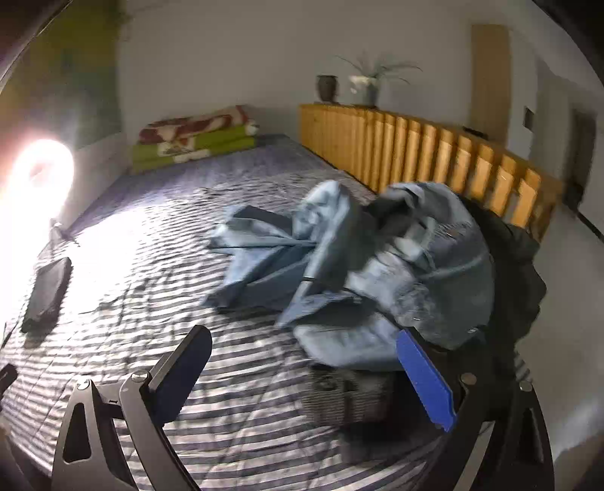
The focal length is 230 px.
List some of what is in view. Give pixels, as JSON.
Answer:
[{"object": "dark garment", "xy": [517, 271]}]

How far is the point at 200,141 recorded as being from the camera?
1.209 metres

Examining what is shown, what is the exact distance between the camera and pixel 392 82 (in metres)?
1.644

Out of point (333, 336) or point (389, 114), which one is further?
point (389, 114)

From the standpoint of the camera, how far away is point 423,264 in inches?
10.32

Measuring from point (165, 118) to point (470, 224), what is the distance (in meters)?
1.988

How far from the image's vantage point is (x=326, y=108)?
90.8 centimetres

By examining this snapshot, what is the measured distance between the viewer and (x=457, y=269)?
0.243 meters

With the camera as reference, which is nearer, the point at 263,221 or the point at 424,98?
the point at 263,221

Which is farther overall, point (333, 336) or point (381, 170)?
point (381, 170)

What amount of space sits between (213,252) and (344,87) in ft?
6.500

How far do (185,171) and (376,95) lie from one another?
99.7cm

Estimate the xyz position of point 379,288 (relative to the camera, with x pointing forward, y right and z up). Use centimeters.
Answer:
(25.7, 8.9, -3.4)

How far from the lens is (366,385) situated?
21.1cm

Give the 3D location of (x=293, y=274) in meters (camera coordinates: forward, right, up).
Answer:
(0.365, -0.014, -0.024)

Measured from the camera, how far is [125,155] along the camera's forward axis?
50.44 inches

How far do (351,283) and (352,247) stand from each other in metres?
0.078

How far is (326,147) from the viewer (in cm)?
103.1
